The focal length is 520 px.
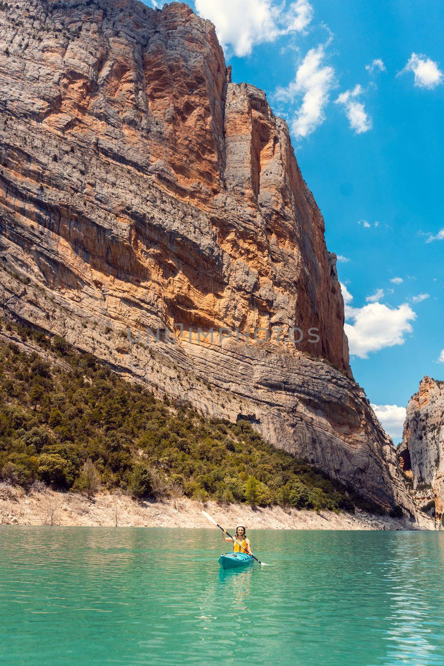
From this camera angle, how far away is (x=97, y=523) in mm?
30969

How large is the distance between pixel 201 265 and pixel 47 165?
22.9 meters

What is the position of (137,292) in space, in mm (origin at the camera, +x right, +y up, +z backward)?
(-10346, 4994, -64250)

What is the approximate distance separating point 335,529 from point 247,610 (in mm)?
40745

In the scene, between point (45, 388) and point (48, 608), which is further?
point (45, 388)

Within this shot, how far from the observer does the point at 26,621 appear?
8.81 metres

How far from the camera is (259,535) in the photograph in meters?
32.7

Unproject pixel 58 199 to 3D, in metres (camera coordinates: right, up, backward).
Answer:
(-19.10, 15.67, -61.12)

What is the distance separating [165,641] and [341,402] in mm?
66557

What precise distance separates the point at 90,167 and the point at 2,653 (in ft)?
217

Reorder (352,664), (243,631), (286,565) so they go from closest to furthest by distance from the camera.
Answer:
(352,664)
(243,631)
(286,565)

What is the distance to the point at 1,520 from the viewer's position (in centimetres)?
2678

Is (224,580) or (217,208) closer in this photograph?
(224,580)

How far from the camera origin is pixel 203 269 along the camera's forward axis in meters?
72.0

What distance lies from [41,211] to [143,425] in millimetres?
29082

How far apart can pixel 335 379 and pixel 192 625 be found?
66634mm

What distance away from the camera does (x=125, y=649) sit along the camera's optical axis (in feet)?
25.0

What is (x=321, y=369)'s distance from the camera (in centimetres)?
7319

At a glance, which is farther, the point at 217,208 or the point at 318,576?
the point at 217,208

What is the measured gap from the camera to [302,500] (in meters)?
48.4

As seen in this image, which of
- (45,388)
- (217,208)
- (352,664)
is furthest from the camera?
(217,208)

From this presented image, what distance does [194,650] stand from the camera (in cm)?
776

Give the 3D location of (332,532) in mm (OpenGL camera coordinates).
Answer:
(9064, -16401, -42906)
